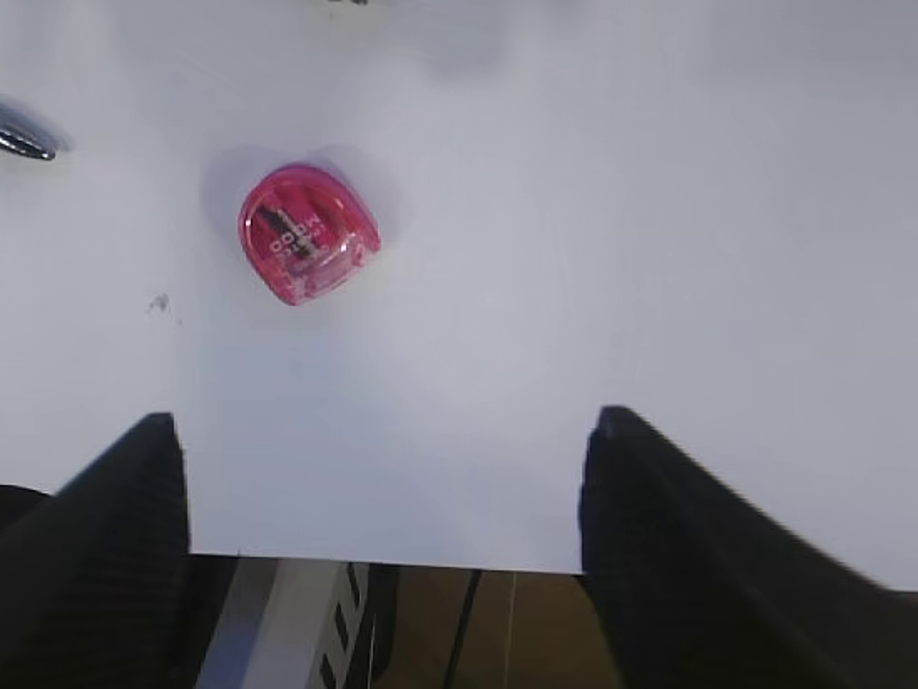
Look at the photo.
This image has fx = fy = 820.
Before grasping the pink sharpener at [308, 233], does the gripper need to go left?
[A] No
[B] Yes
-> B
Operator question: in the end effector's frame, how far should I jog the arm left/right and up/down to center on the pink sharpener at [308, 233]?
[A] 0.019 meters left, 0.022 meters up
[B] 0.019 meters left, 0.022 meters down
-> B
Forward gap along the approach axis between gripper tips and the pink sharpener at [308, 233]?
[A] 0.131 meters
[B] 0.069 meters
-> A
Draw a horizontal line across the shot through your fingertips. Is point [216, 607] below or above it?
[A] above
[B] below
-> B
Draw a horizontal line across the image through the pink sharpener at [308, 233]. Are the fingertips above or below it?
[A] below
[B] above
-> A
